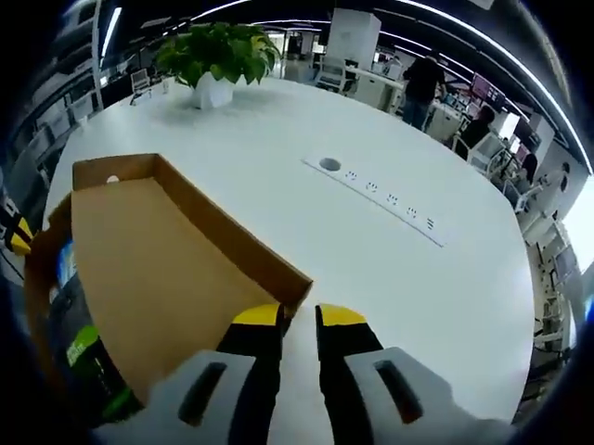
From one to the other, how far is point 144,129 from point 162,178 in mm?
390

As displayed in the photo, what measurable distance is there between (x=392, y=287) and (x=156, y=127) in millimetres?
672

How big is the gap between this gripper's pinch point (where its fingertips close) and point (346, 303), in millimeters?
85

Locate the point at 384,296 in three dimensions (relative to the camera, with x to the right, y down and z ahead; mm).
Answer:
(102, 90, 200)

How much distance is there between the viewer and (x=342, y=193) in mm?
304

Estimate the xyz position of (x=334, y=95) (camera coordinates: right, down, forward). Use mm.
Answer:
(166, -561, 743)

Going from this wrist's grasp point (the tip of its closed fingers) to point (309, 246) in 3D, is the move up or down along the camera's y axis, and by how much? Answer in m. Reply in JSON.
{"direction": "up", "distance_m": 0.023}

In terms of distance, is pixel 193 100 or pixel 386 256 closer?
pixel 386 256

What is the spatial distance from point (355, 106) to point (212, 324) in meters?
0.81

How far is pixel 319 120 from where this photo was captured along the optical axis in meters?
0.49

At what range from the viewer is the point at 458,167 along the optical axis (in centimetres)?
49.1

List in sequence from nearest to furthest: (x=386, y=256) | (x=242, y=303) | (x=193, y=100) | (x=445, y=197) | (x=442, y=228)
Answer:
(x=242, y=303) < (x=386, y=256) < (x=442, y=228) < (x=445, y=197) < (x=193, y=100)

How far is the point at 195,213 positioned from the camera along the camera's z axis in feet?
0.69

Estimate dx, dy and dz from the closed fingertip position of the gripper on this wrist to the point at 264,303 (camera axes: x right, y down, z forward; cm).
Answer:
(-4.2, 2.3, 4.0)

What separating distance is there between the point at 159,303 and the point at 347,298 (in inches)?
7.33

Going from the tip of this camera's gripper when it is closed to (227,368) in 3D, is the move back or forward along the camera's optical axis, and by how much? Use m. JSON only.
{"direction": "back", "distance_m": 0.079}

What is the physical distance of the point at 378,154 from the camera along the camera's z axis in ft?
1.35

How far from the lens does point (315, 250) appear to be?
0.23 metres

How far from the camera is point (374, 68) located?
367.8 centimetres

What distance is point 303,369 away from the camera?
143mm

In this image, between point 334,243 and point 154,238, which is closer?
point 154,238

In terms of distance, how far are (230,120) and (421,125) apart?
256.2 centimetres

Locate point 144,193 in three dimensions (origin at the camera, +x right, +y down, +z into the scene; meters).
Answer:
(-0.217, -0.037, 0.213)

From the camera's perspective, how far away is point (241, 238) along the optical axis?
182mm

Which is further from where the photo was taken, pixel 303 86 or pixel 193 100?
pixel 303 86

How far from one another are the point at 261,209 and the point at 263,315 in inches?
7.20

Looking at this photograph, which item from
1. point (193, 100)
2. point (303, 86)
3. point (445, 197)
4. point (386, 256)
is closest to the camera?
point (386, 256)
